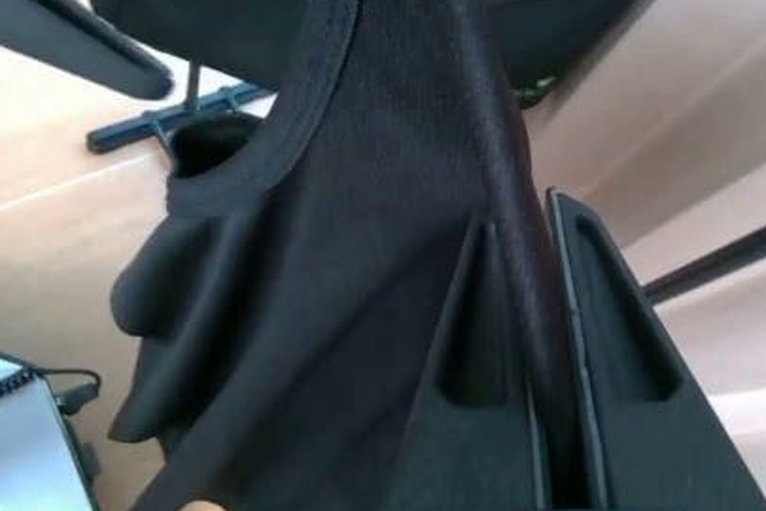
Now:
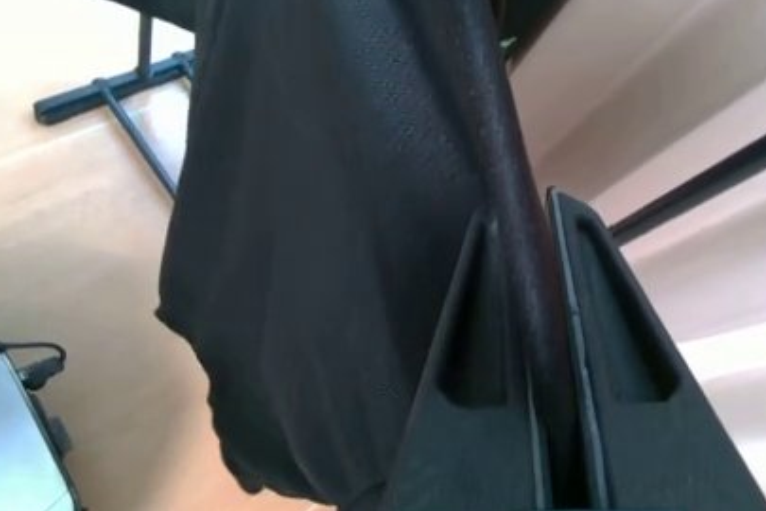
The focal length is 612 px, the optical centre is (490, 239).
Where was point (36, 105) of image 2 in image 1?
[89, 135]
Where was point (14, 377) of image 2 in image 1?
[51, 402]
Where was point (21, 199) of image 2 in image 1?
[69, 226]
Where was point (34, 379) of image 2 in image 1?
[70, 405]
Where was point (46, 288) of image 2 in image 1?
[86, 313]
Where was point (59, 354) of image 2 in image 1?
[95, 381]
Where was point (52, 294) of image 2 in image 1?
[91, 319]
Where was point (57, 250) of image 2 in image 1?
[99, 276]
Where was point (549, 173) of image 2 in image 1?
hidden
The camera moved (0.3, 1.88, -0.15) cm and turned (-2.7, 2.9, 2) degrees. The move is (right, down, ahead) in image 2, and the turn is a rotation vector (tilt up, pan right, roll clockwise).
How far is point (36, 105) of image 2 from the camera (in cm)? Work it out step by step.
Same point in image 1: (89, 135)
Lens distortion: too large to triangulate
Estimated depth ≈ 99.4 cm
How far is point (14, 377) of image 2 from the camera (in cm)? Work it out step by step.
Same point in image 1: (51, 402)
Lens distortion: too large to triangulate
Estimated depth ≈ 70.9 cm
